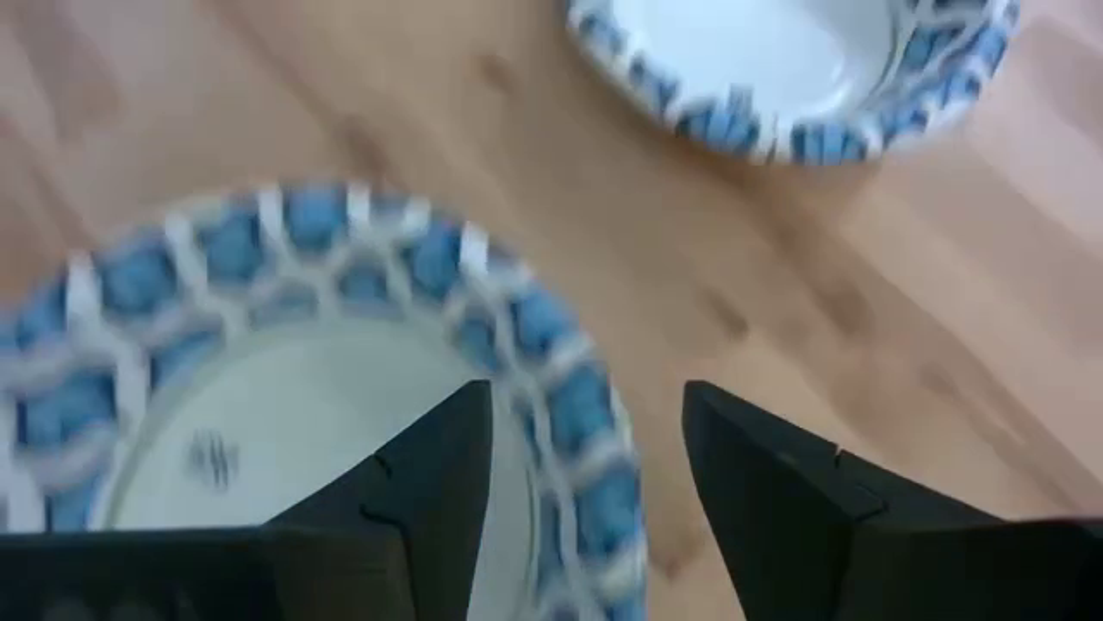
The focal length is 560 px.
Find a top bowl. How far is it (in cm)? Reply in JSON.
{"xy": [810, 83], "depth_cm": 24.4}
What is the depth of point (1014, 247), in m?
0.230
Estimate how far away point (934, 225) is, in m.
0.232
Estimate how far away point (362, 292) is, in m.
0.183
